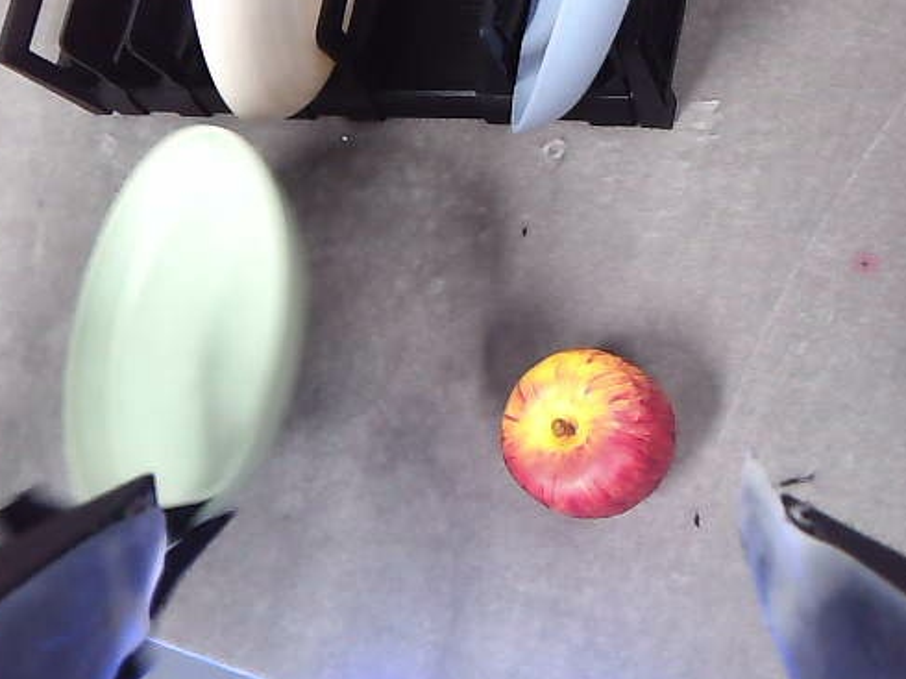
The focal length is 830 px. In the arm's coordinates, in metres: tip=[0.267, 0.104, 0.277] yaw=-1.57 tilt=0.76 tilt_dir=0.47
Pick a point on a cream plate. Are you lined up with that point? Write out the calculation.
Cream plate: at (261, 0)
Spot straight below the gripper: (690, 557)
Error right in the picture ≈ -0.139 m
Error up in the picture ≈ 0.218 m
Picture right, in the arm's axes = (cos(yaw), sin(yaw)) = (cos(-1.57), sin(-1.57)) = (0.001, -1.000)
Picture up, in the arm's axes = (-sin(yaw), cos(yaw)) = (1.000, 0.001)
Move = error right × picture right + error up × picture up = -0.139 × (0.001, -1.000) + 0.218 × (1.000, 0.001) = (0.218, 0.139) m
Target = tip + move = (0.267, 0.104) + (0.218, 0.139) = (0.485, 0.243) m
Length of the move = √(0.218² + 0.139²) = 0.259 m
Lined up (within 0.02 m)? 0.259 ≥ 0.02, so no
